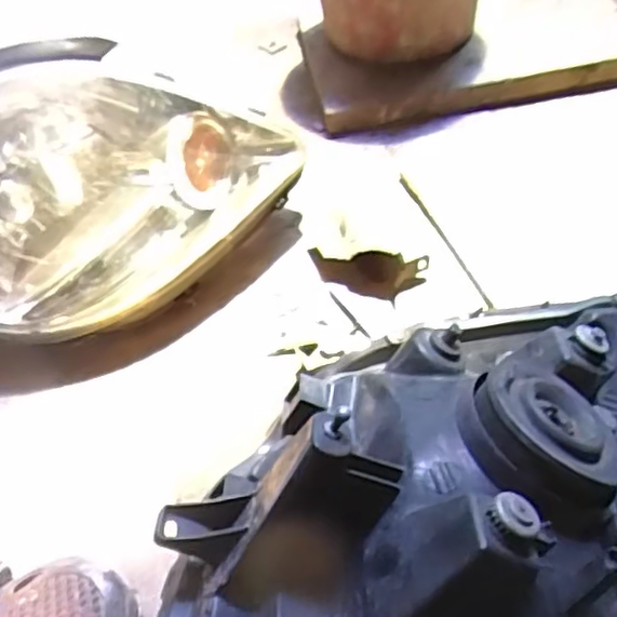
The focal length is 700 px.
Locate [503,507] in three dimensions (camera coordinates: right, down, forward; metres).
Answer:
(0.086, 0.087, 0.306)

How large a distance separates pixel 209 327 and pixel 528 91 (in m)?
0.547

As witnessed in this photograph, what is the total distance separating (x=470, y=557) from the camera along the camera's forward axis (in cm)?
30.0

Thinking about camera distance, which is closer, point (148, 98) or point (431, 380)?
point (431, 380)

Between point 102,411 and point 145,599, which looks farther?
point 102,411

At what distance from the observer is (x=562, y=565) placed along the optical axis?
34.2cm

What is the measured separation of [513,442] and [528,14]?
0.904 metres

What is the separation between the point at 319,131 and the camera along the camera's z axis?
894mm

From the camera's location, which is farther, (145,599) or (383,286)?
(383,286)

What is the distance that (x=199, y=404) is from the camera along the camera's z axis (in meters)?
0.656

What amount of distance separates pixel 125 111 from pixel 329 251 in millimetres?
243

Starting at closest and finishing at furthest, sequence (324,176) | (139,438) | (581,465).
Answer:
(581,465), (139,438), (324,176)

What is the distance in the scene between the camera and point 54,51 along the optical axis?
2.063ft

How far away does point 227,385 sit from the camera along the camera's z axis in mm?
659

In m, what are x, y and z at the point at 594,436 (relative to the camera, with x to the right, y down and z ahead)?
(0.155, 0.069, 0.375)

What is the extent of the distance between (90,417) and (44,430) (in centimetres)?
4.0

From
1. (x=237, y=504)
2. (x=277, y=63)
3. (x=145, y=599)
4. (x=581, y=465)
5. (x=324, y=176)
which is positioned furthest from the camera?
(x=277, y=63)

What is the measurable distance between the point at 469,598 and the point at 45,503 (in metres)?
0.405

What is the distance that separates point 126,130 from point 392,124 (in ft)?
1.275

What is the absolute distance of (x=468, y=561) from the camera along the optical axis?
0.988 feet

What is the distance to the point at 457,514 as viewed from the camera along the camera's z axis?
1.042 ft

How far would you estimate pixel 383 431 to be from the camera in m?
0.396

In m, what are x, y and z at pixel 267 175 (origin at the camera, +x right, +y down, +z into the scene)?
(-0.042, -0.136, 0.716)
